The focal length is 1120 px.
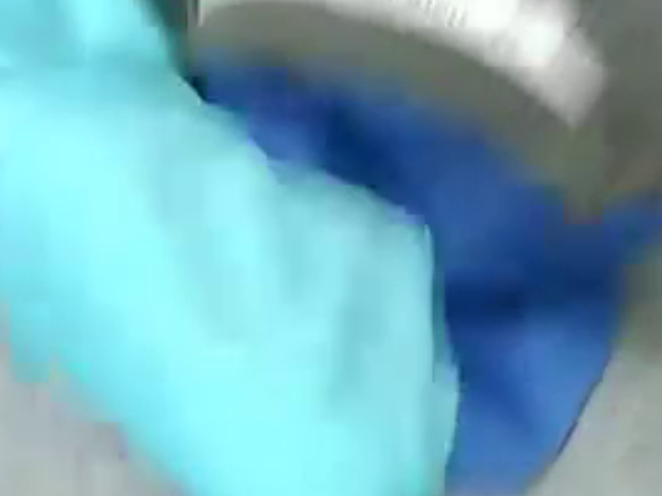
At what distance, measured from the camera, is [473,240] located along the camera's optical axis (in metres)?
0.233

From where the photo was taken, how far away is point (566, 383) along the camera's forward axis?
0.251 metres

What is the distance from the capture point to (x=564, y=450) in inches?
10.33

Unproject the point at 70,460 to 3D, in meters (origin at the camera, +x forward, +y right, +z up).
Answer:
(0.267, -0.062, -0.051)

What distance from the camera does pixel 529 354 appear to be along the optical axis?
0.815ft

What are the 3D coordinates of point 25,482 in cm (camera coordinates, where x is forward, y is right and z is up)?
(26.7, -7.2, -5.6)

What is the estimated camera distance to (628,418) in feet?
0.862

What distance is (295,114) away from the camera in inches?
8.62

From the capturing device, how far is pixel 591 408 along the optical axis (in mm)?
263

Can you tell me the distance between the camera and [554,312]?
0.250 meters

